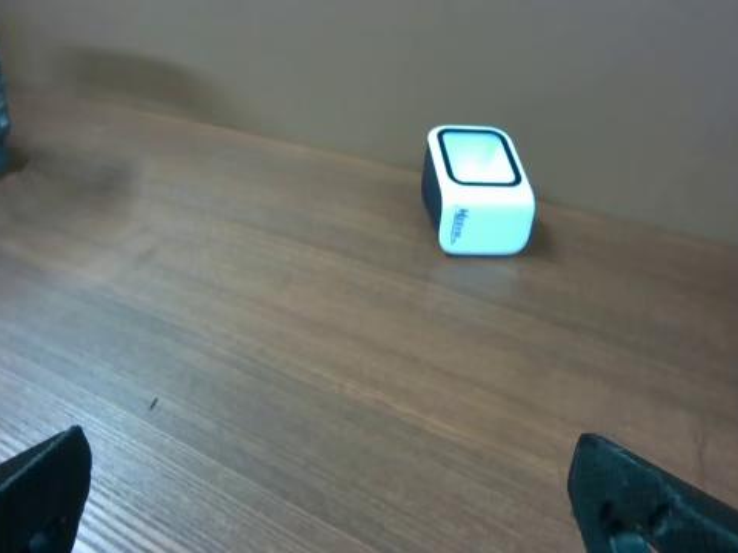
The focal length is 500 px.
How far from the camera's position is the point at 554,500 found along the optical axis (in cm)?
28.2

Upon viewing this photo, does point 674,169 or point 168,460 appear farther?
point 674,169

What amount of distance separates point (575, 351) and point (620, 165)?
267 mm

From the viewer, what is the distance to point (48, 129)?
0.670 metres

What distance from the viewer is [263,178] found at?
589 millimetres

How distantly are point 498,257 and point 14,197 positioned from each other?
1.664ft

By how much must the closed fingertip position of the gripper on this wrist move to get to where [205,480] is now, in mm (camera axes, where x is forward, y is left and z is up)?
(173, 82, -77)

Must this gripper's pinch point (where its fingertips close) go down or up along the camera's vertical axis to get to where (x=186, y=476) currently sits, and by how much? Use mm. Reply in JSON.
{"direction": "down", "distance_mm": 76}

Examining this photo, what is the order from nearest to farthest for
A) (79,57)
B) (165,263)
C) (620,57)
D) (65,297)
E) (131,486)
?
(131,486) < (65,297) < (165,263) < (620,57) < (79,57)

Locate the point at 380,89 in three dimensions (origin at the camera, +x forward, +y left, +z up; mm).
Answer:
(611, -13, 228)

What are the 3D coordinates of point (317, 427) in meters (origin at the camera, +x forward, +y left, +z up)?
(0.305, 0.032, -0.093)

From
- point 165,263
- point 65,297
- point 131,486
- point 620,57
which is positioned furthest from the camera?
point 620,57

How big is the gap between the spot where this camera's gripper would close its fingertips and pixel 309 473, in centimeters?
20.1

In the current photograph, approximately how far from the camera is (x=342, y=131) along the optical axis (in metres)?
0.660

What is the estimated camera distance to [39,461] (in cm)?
7.5

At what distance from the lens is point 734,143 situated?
506 mm

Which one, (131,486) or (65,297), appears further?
(65,297)

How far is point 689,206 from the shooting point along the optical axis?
0.549 metres

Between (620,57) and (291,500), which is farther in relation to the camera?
(620,57)

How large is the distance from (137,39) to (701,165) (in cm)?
74.2

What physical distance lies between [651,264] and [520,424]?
10.74 inches

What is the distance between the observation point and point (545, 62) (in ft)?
1.738

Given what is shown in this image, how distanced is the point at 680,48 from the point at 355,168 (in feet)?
1.150

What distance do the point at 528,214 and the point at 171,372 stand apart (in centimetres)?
33.6

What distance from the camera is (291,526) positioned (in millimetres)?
252

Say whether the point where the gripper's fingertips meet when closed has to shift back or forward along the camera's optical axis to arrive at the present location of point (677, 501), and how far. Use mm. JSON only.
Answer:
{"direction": "back", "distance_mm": 24}

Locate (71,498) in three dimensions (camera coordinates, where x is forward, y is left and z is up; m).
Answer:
(0.085, 0.053, -0.040)
